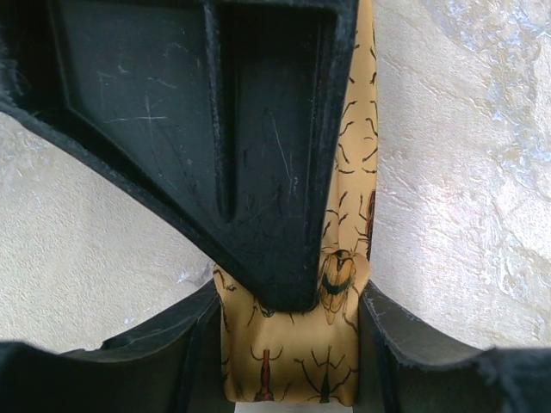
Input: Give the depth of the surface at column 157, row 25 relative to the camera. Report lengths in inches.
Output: About 2.8 inches
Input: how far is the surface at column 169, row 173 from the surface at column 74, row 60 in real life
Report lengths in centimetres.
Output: About 2.7 centimetres
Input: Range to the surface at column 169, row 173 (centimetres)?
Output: About 8.5 centimetres
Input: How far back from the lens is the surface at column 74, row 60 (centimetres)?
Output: About 7.5 centimetres
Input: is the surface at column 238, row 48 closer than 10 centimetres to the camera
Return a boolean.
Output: True
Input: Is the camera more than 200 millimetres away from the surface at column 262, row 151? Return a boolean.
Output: False
